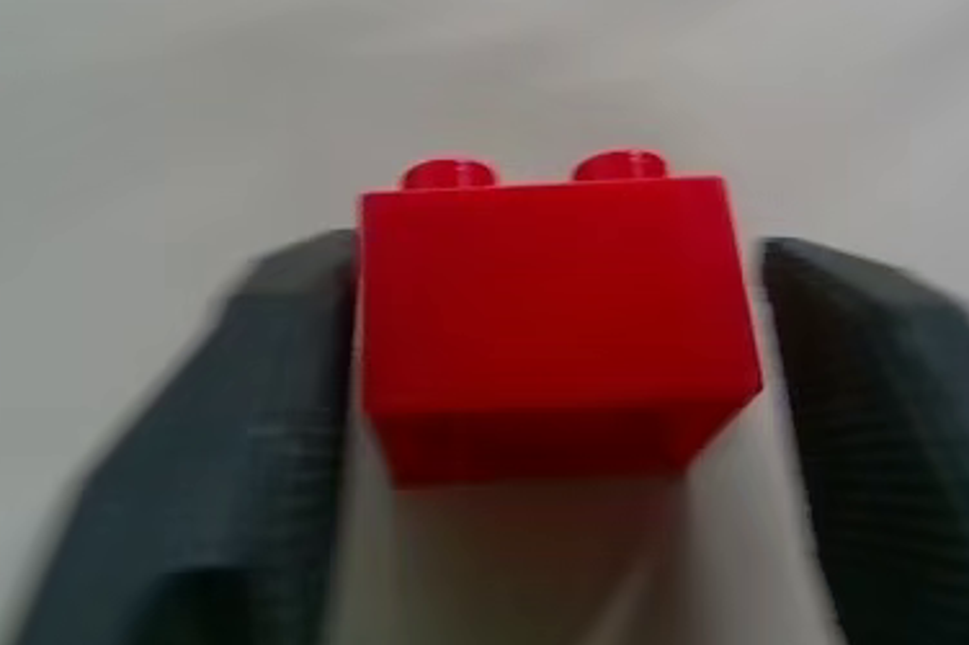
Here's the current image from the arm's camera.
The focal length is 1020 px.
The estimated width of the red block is three centimetres.
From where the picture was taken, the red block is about nine centimetres away.
